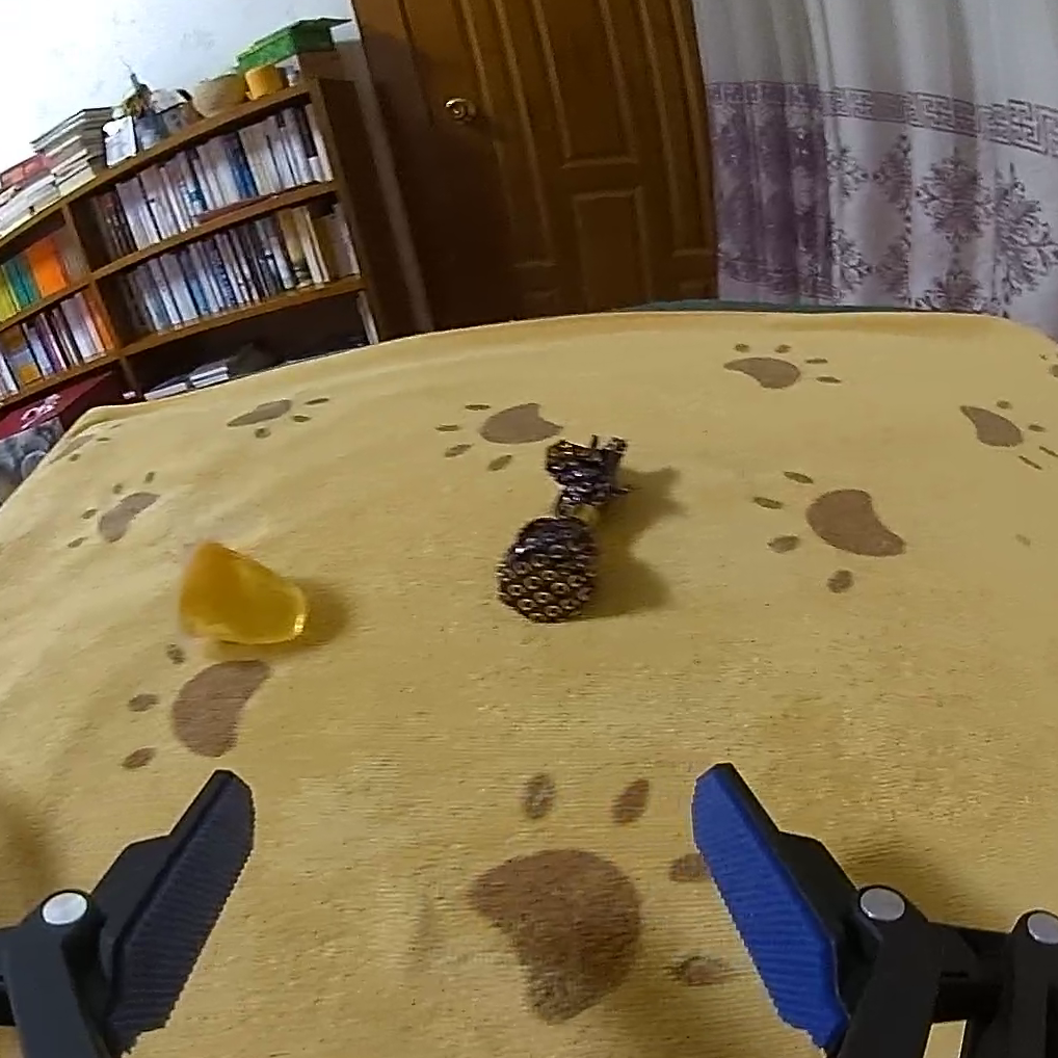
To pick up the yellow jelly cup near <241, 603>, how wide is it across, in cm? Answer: approx. 3.3 cm
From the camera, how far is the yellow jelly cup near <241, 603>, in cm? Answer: approx. 21.9 cm
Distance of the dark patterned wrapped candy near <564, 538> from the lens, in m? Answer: approx. 0.206 m
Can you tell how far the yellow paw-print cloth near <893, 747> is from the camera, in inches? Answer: approx. 5.9 in
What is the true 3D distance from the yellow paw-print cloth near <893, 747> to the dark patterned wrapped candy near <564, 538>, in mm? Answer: approx. 122 mm
